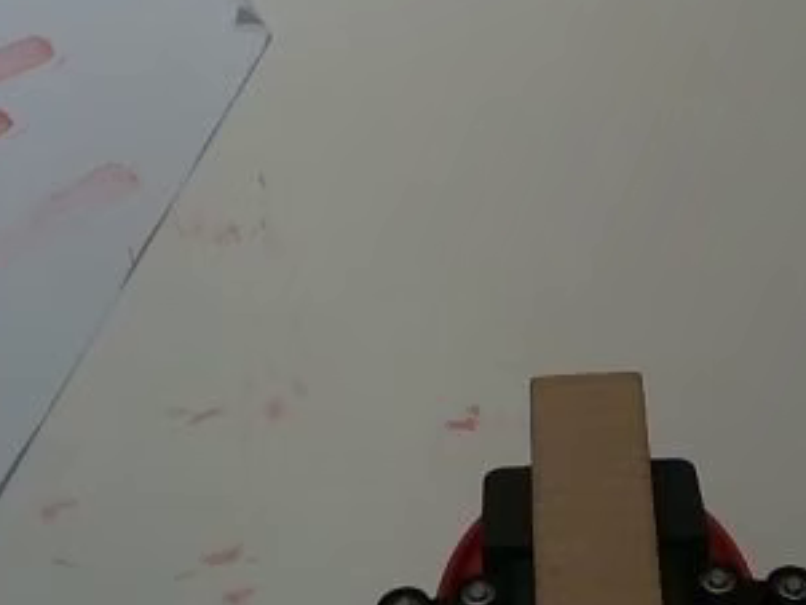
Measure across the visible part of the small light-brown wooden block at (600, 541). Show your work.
Actual size ≈ 1.7 cm
Opposite edges: (533, 545), (653, 539)
Size in pixels = √((653 - 533)² + (545 - 539)²) = 120 px
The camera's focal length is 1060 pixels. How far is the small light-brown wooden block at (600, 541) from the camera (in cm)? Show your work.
Depth = focal length · actual size / size in pixels = 1060 · 1.7 / 120 = 15.0 cm
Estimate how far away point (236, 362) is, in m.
0.255
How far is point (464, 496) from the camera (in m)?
0.236
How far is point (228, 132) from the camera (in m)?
0.297
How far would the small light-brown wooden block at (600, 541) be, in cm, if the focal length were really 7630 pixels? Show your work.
Depth = focal length · actual size / size in pixels = 7630 · 1.7 / 120 = 108.1 cm
